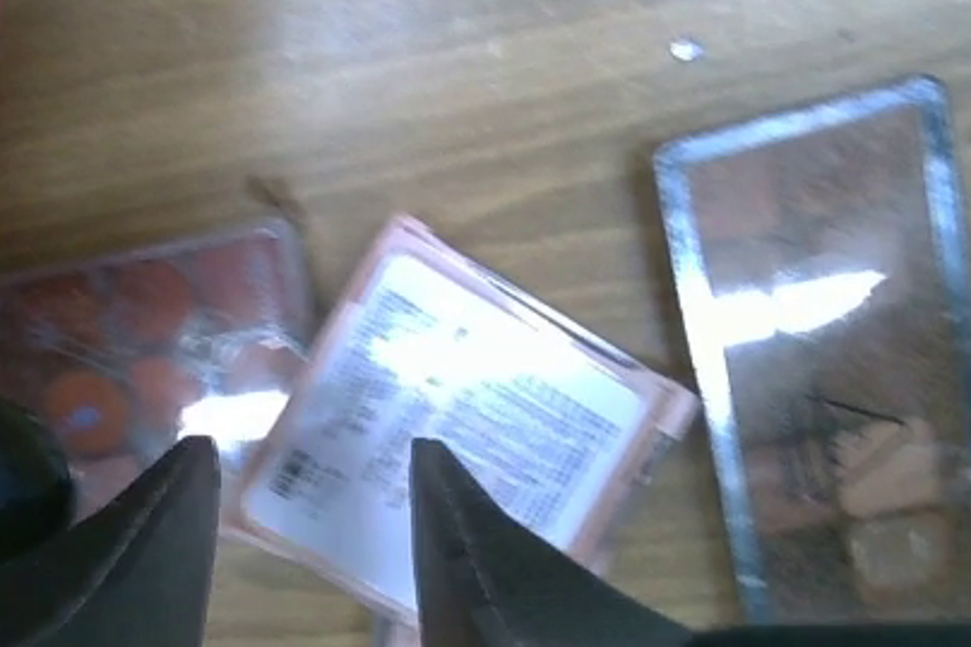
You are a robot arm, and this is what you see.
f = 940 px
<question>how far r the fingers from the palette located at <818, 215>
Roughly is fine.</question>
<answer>11 centimetres</answer>
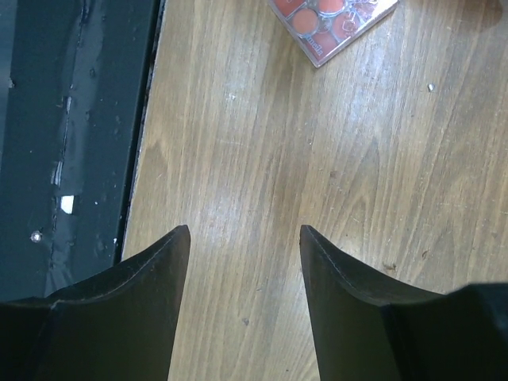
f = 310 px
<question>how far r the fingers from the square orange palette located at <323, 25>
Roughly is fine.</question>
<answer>17 centimetres</answer>
